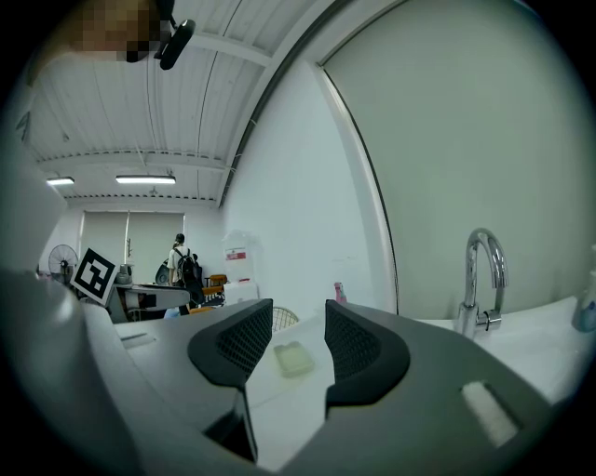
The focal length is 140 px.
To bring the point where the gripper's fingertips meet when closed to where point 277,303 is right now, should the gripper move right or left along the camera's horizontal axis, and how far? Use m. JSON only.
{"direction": "left", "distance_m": 0.146}

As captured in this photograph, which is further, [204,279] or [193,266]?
[204,279]

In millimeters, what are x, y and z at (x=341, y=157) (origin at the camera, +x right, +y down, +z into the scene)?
(163, -293, 492)

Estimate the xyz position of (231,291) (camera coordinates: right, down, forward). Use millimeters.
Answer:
(-573, 494, 1075)

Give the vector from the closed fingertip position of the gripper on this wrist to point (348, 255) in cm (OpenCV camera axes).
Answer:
(18.0, 2.3, 36.3)

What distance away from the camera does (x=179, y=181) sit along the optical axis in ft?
8.29

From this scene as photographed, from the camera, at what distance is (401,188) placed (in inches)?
17.89

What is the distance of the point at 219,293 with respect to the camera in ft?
8.58

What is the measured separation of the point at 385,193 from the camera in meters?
0.51

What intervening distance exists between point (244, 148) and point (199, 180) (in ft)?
5.36

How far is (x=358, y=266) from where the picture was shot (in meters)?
0.44

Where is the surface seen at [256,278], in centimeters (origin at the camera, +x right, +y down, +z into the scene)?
(-39.1, 41.6, 123.2)

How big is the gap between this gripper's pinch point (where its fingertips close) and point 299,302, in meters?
0.68

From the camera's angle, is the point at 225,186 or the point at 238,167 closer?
the point at 238,167

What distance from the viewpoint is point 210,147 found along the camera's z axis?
73.64 inches

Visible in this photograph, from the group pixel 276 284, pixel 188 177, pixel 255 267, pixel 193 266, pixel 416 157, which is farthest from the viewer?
pixel 188 177

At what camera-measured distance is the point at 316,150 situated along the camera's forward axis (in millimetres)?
608

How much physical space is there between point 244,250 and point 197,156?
6.924 feet

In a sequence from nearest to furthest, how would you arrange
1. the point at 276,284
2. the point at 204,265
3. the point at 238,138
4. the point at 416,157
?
1. the point at 416,157
2. the point at 276,284
3. the point at 238,138
4. the point at 204,265

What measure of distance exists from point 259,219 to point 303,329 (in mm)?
938

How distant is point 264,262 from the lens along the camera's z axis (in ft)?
3.52

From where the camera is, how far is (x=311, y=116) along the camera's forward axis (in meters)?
0.63

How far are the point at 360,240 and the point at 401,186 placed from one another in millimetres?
280

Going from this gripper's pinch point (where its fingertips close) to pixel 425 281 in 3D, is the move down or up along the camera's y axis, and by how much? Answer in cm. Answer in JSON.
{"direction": "down", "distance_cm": 11.4}

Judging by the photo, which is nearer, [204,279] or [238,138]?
[238,138]

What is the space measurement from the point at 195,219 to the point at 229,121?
116.32 inches

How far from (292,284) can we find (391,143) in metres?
0.84
